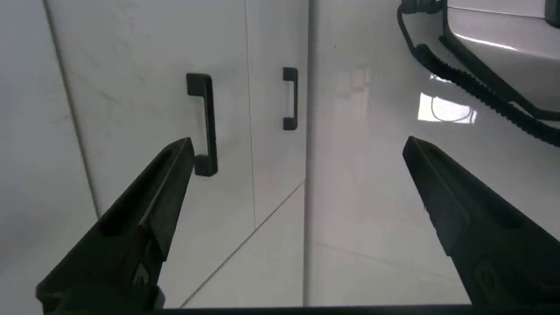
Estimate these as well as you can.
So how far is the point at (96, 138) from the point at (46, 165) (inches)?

Estimated: 1.4 in.

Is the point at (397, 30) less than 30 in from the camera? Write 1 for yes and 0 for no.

1

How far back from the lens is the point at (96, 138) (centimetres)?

Its depth is about 19.8 cm.

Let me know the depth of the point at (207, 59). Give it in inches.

Somewhere near 11.3 in.

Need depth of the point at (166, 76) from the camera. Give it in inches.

I'd estimate 9.6 in.

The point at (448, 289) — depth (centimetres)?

About 64.7 cm from the camera.

